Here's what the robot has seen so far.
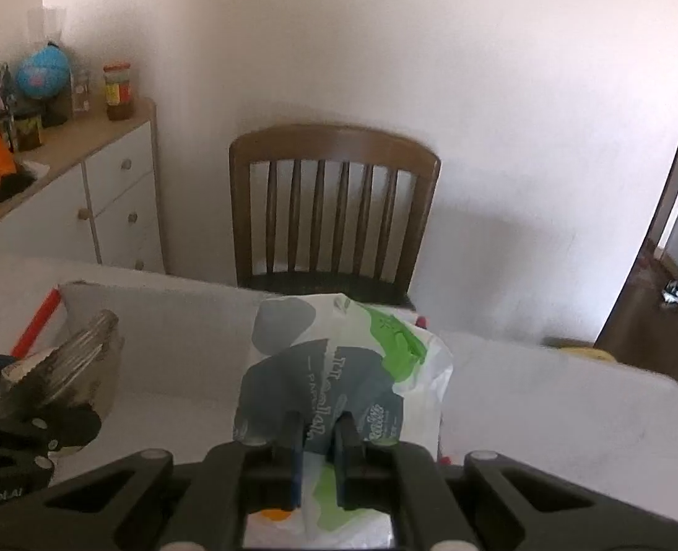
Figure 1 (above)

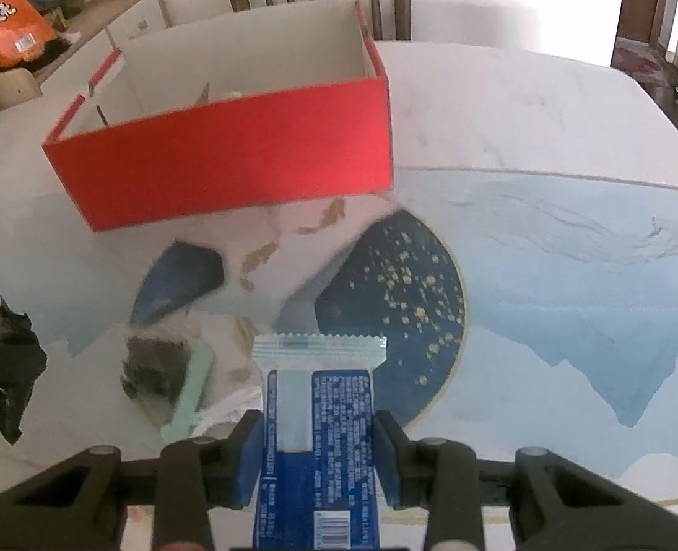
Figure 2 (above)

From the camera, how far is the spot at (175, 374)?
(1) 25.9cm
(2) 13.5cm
1
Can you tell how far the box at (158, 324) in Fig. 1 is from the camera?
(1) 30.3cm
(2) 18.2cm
1
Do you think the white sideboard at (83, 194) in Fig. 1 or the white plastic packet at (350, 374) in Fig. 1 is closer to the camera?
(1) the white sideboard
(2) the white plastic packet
2
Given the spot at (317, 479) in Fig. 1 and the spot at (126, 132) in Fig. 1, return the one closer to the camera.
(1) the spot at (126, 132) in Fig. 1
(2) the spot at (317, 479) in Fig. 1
2
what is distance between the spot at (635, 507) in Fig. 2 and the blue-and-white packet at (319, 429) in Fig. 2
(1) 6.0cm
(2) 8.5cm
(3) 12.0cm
2
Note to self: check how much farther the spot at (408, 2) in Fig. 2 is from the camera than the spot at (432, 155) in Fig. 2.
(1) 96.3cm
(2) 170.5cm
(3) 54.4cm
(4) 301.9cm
3
